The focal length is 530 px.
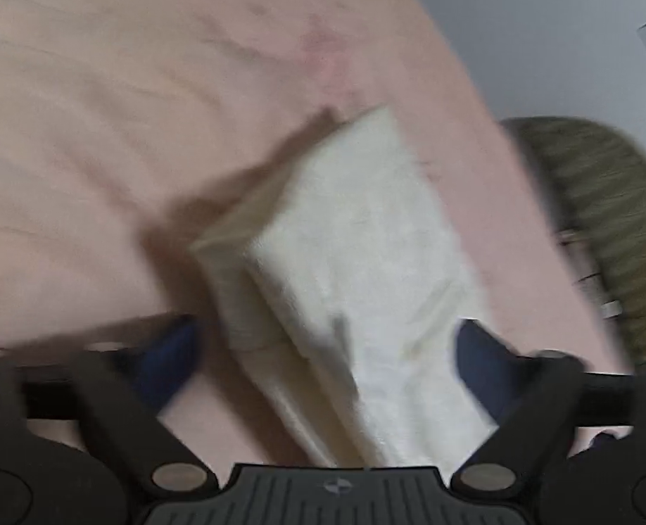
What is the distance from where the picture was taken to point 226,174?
0.209 metres

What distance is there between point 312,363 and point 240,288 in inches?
1.20

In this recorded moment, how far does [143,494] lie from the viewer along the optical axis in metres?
0.065

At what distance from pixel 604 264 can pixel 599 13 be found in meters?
0.795

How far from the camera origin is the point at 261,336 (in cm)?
15.4

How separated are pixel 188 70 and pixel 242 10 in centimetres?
7.9

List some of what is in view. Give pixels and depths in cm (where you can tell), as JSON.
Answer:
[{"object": "pink bed cover", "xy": [25, 123], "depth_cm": 13.8}, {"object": "cream-white pants", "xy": [362, 264]}]

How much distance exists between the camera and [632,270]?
1499mm

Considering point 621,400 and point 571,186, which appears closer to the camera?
point 621,400

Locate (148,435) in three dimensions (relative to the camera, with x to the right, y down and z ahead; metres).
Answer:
(-0.026, 0.027, 0.074)

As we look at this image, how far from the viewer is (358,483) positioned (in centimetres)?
6.7

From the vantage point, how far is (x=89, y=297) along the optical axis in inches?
5.51

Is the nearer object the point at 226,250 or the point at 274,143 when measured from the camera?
the point at 226,250

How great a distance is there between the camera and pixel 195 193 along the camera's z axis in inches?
7.56

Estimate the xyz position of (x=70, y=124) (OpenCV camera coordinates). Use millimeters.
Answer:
(-83, -43, 152)

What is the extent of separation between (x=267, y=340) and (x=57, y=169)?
0.270 feet

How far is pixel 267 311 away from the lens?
0.153 meters

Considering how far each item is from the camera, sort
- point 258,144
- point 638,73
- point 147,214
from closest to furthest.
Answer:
point 147,214 → point 258,144 → point 638,73
